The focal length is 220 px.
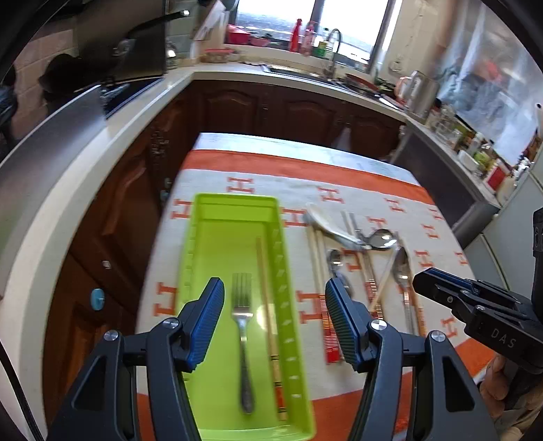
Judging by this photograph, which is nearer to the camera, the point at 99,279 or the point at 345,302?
the point at 345,302

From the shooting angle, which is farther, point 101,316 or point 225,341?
point 101,316

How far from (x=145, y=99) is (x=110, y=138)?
0.217m

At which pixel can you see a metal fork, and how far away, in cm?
[243, 327], 21.7 cm

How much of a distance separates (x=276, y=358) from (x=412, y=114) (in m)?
1.325

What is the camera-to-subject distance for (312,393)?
0.578ft

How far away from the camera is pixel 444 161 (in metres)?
0.690

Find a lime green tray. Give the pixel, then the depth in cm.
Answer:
(235, 210), 31.0 cm

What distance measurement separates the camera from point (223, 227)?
308 millimetres

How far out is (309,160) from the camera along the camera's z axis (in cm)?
48.6

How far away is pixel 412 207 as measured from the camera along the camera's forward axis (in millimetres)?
461

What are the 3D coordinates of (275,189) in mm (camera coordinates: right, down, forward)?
(7, -57, 392)

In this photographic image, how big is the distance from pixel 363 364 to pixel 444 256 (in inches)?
18.61

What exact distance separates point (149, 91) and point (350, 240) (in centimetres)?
63.2

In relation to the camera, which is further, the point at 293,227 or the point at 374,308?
the point at 293,227

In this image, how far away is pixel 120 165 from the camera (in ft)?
1.073

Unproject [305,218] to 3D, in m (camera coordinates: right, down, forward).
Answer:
(0.056, -0.003, 0.355)

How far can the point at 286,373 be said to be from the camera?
181 mm

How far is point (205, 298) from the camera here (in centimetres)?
9.6

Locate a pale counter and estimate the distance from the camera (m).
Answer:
(99, 146), 0.248 m
